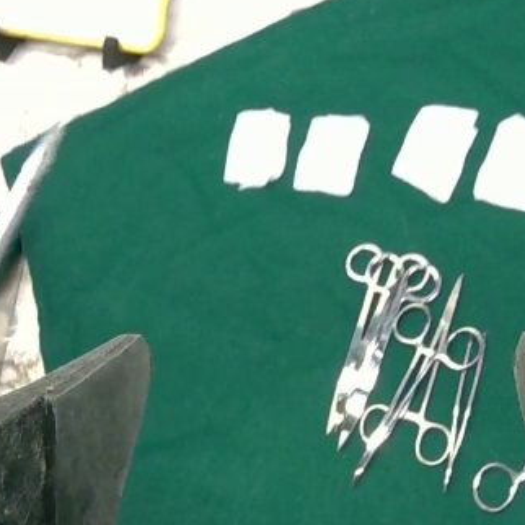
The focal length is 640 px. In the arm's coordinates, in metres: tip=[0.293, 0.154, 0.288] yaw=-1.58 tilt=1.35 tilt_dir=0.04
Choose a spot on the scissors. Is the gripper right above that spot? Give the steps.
Scissors: pixel (431, 354)
Spot straight below the gripper: (447, 493)
Gap right in the picture ~ -0.004 m
Gap up in the picture ~ 0.086 m
Picture right, in the arm's axes = (cos(yaw), sin(yaw)) = (cos(-1.58), sin(-1.58)) = (-0.009, -1.000)
Picture up, in the arm's axes = (-sin(yaw), cos(yaw)) = (1.000, -0.009)
Move = gap right * picture right + gap up * picture up = -0.004 * (-0.009, -1.000) + 0.086 * (1.000, -0.009) = (0.086, 0.003) m
Target = tip + move = (0.293, 0.154) + (0.086, 0.003) = (0.379, 0.157) m
Length of the move = sqrt(0.086**2 + 0.003**2) = 0.086 m
Lined up (within 0.02 m)? 0.086 >= 0.02, so no
